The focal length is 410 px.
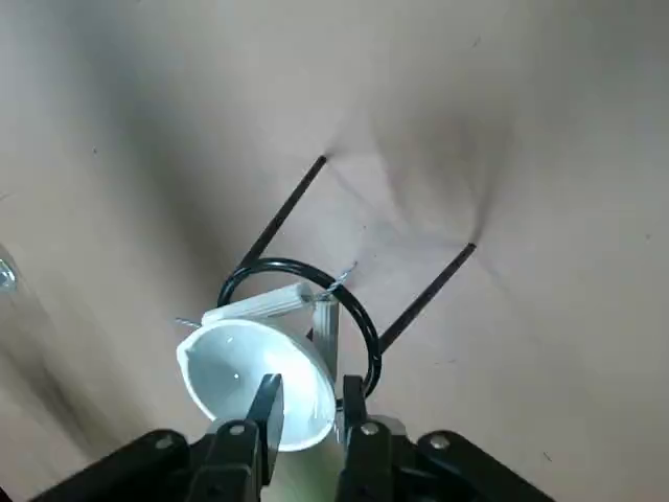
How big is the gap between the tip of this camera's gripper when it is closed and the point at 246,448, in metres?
0.057

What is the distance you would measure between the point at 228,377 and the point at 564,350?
0.707 ft

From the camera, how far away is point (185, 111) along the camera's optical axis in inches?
11.80

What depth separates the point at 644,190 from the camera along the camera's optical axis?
8.24 inches

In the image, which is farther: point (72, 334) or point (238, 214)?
point (72, 334)

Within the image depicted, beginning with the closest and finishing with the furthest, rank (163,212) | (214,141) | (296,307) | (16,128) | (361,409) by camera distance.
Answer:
(361,409) → (296,307) → (214,141) → (163,212) → (16,128)

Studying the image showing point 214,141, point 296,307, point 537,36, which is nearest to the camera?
point 296,307

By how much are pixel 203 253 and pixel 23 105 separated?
21.4 centimetres

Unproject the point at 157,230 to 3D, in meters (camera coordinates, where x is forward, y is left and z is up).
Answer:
(0.367, 0.162, 0.020)

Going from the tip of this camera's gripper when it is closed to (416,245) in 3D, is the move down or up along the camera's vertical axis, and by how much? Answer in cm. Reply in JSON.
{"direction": "up", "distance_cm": 6.0}

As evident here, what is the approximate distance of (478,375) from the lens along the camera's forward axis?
299mm

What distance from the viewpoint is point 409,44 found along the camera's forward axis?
0.730 feet

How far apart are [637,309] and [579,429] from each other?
0.105 m

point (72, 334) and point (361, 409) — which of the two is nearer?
point (361, 409)

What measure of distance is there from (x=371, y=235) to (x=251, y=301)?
13.8 cm

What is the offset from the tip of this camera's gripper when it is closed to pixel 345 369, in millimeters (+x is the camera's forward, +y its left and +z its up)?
(193, -17, -46)

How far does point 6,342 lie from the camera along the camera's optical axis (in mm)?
599

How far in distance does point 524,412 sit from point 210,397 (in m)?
0.234

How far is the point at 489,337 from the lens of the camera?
0.923 feet

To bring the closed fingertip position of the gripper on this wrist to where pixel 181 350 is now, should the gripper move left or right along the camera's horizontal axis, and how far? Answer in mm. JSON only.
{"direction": "left", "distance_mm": 55}

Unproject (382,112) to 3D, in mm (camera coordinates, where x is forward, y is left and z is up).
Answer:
(244, -28, 85)

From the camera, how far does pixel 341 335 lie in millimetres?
334

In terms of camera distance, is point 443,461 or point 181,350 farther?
point 181,350

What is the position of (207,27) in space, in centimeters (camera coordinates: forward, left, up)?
(26.5, 8.5, 14.8)

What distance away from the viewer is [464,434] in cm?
32.9

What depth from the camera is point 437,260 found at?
0.272 metres

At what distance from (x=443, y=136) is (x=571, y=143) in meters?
0.067
